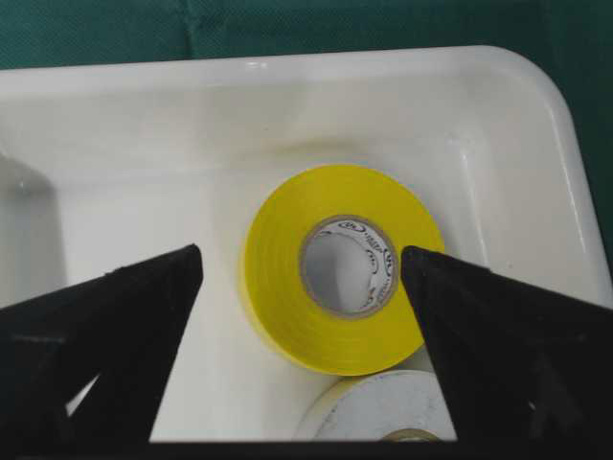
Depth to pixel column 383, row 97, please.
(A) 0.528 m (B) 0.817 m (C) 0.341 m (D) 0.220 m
D
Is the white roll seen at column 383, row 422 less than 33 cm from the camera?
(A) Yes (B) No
A
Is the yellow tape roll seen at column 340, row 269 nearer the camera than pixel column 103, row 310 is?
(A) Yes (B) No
B
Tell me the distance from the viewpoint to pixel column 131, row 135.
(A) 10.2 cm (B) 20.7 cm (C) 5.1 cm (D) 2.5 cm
B
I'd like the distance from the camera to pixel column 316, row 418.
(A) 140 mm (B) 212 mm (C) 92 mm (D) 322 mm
B
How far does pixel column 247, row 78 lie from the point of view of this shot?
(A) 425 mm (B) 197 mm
B
